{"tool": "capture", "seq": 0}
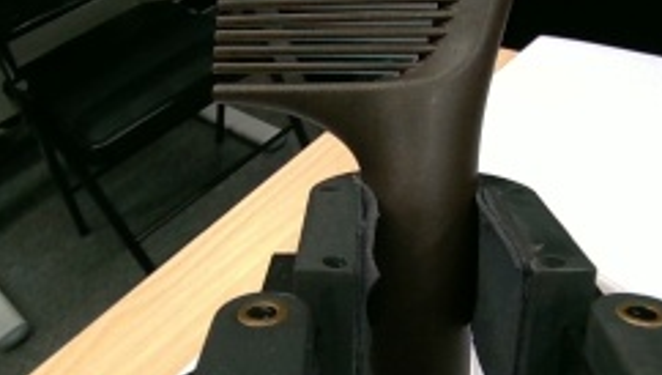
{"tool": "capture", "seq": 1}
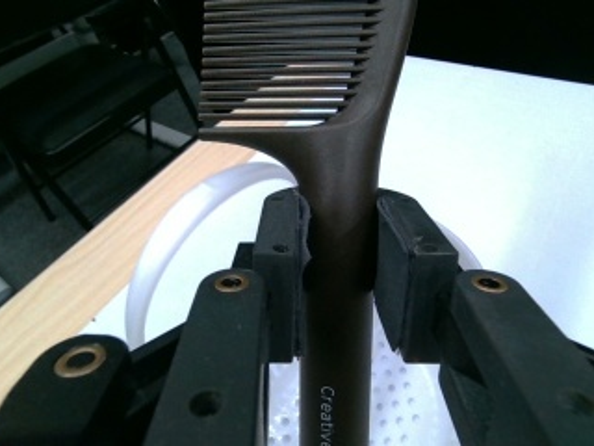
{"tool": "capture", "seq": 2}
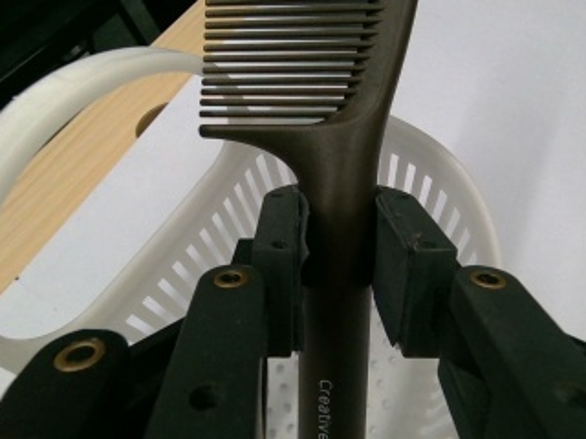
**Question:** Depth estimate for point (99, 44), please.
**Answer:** ~62.1 inches

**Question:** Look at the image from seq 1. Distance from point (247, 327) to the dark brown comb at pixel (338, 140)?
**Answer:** ~2.0 inches

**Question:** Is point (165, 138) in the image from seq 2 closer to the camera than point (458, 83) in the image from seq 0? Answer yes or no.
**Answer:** no

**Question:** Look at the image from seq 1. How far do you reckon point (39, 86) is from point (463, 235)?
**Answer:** ~46.1 inches

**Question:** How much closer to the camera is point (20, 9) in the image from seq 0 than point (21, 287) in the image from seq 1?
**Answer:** 12.3 inches

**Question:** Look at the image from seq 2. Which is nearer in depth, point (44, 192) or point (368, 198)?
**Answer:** point (368, 198)

